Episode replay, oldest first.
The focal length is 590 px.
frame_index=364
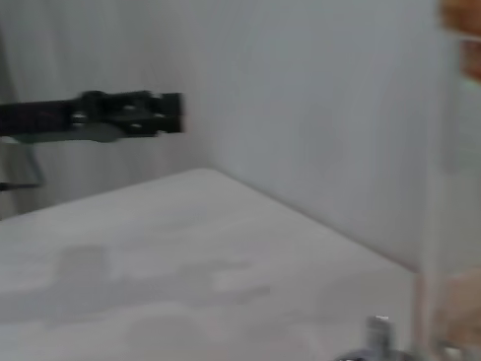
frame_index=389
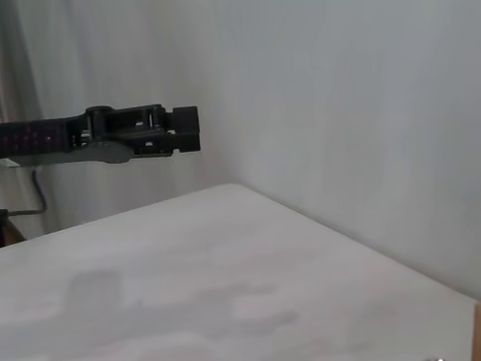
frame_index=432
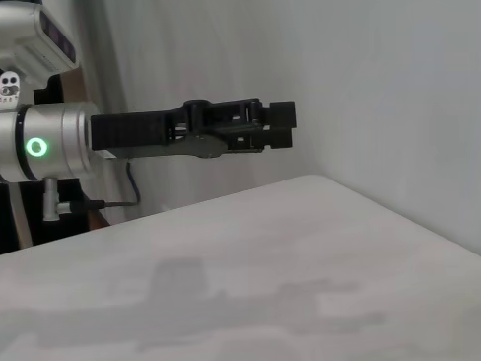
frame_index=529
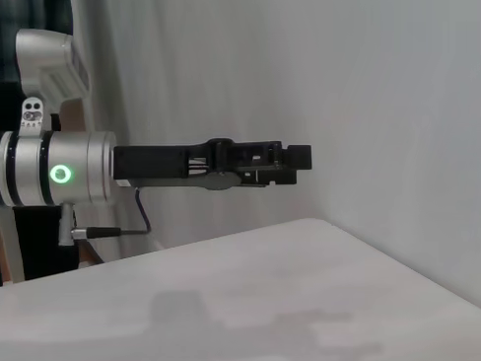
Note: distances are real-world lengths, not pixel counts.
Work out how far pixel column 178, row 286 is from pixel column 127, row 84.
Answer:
105.5 centimeters
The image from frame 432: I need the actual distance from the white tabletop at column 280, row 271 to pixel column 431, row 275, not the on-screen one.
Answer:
15.9 centimeters
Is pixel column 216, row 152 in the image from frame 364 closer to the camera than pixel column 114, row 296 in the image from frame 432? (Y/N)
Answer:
N
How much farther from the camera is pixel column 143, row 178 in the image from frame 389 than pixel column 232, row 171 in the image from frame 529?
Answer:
81.8 centimeters
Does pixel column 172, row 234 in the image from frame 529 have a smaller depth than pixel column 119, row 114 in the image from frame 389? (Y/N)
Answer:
N
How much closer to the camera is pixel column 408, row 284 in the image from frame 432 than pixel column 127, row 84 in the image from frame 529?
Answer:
106.7 centimeters
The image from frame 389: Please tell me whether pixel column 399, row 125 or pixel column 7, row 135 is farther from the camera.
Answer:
pixel column 399, row 125
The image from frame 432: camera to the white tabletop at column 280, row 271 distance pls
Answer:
65.5 centimeters
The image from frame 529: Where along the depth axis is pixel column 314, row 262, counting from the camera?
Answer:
75.5 centimeters
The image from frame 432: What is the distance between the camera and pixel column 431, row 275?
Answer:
61.6 centimeters
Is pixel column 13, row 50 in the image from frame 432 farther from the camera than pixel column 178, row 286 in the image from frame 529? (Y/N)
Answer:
N
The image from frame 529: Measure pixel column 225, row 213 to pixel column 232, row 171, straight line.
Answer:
80.5 centimeters
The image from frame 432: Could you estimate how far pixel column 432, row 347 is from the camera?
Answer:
50.9 centimeters
